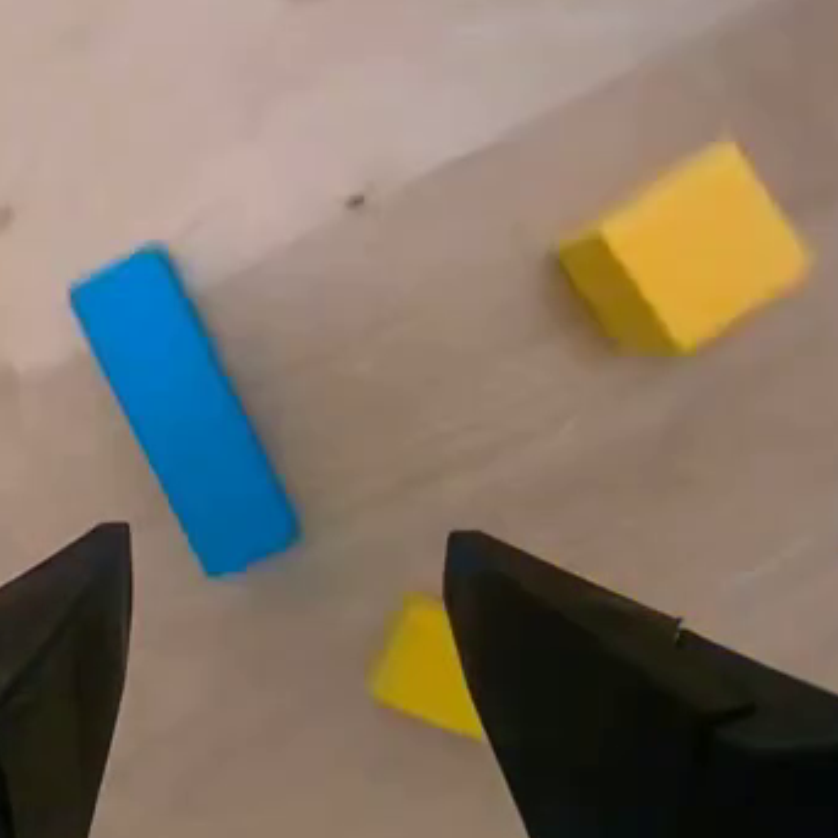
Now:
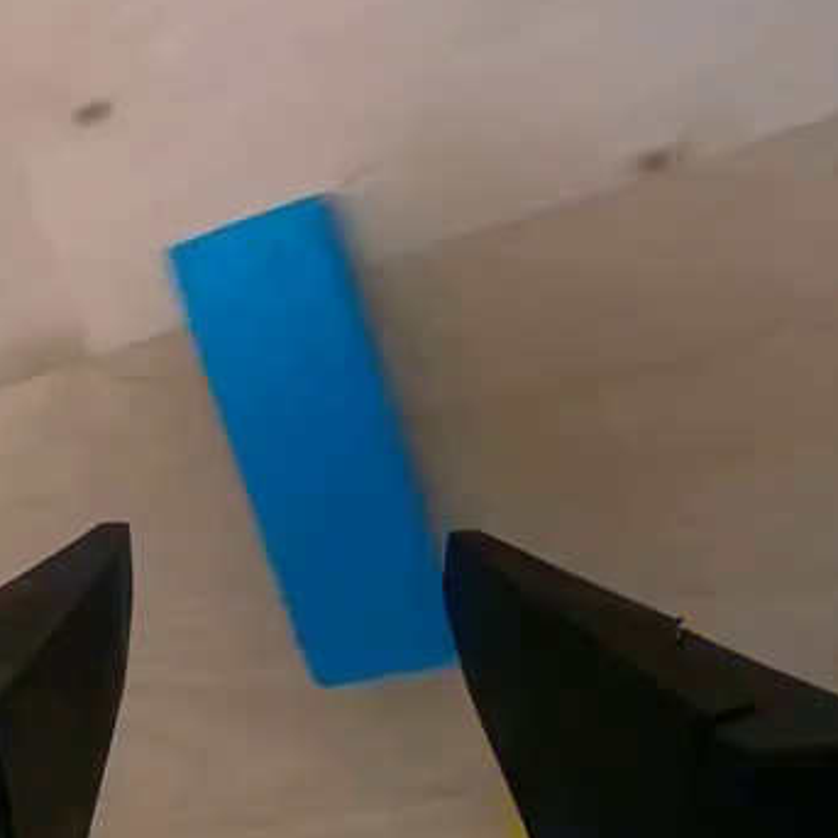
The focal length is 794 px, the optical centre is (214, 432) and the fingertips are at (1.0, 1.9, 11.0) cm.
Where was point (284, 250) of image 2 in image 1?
[139, 281]
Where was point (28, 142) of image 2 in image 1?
out of view
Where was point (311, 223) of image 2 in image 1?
[153, 261]
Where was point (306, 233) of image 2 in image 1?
[151, 268]
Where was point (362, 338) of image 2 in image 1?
[204, 343]
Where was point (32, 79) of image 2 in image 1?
out of view
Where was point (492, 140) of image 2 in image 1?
[257, 200]
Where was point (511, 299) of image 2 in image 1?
[291, 298]
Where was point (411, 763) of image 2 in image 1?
[282, 631]
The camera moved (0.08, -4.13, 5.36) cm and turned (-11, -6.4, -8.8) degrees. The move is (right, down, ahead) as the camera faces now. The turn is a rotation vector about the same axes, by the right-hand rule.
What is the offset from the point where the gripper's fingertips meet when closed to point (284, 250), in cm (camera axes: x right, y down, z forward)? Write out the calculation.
Match in image 1: (139, 281)
Lens distortion: small
With the camera's turn undone = (139, 281) rotated by (11, 6.4, 8.8) degrees = (264, 113)
Disparity in y = 113 - 250 = -137 px
Pixels from centre = 113 - 432 = -319 px
Depth = (focal length · move down - pixels from centre · move ahead) / disparity = (794 · (-4.13) - (-319) · 5.36) / (-137) = (-3279.22 - (-1709.84)) / (-137) = -1569.38 / (-137) = 11.5 cm
Right of the camera = (x - centre x) · depth / focal length = (284 - 214) · 11.5 / 794 = 1.0 cm
Down from the camera = (y - centre y) · depth / focal length = (250 - 432) · 11.5 / 794 = -2.6 cm
Offset = (right, down, depth) - fingertips = (1.0, -2.6, 11.5) - (1.0, 1.9, 11.0) = (0.0, -4.5, 0.5) cm
Is that point where the fingertips would close? no
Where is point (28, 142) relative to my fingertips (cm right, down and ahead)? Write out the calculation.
Match in image 1: out of view, so can't triangulate
Depth ≈ 13.1 cm
Right of the camera = (x - centre x) · depth / focal length = (28 - 214) · 13.1 / 794 = -3.1 cm
Down from the camera = (y - centre y) · depth / focal length = (142 - 432) · 13.1 / 794 = -4.8 cm
Offset = (right, down, depth) - fingertips = (-3.1, -4.8, 13.1) - (1.0, 1.9, 11.0) = (-4.1, -6.7, 2.1) cm
Is that point where the fingertips would close? no
